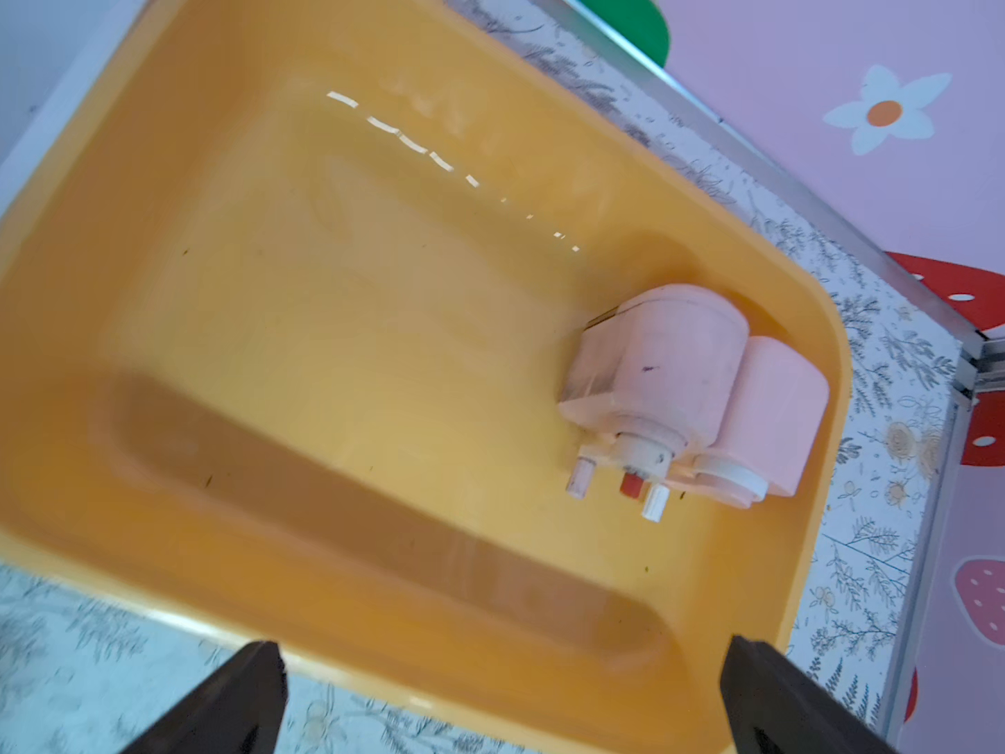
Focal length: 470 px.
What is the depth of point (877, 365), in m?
0.366
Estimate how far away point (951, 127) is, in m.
0.302
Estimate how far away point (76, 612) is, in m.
0.209
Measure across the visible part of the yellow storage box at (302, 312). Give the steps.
Real size ≈ 36.0 cm
Edge pixels: (12, 206), (824, 504)
Size in the image = √((824 - 12)² + (504 - 206)²) = 865 px
